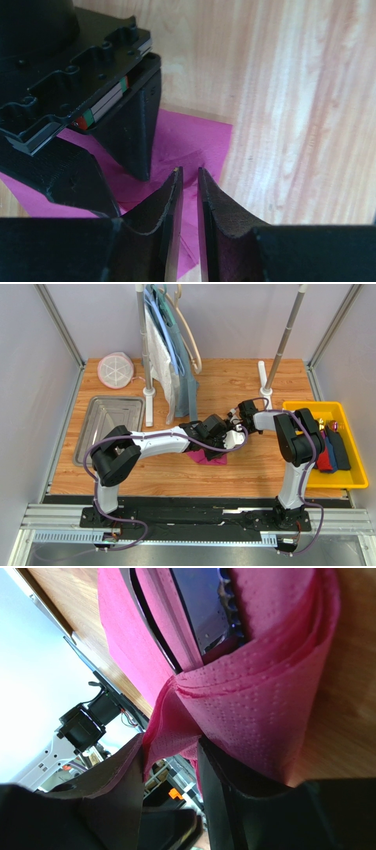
Estimate, in the real 3D scene, the distance from the glossy dark utensil at x=201, y=609 to the magenta paper napkin at x=257, y=691.
2.3 cm
Relative to the glossy dark utensil at x=201, y=609, how far back does the spot at x=143, y=760 sit?
5.9 cm
From the camera, how far is the spot at x=233, y=821?
6.3 cm
From the viewpoint of this shot, is the magenta paper napkin at x=257, y=691 under 3 cm away? Return a boolean.
false
Range to the spot at x=68, y=609?
26.2 cm
Compute the depth of the spot at x=187, y=638 in camera coordinates.
7.3 cm
Quick one: depth of the spot at x=174, y=604?
6.7 cm
Compute the norm of the vector from the spot at x=187, y=638 to the spot at x=68, y=609.
24.3 cm
